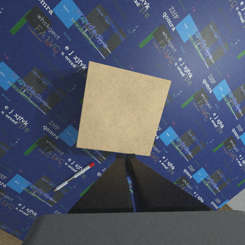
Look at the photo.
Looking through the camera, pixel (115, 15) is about ten inches away.
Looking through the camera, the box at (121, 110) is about nine inches away.
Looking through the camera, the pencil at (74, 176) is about thirteen inches away.
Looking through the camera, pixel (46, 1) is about nine inches away.
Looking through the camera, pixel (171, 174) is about fifteen inches away.
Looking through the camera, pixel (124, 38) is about eleven inches away.
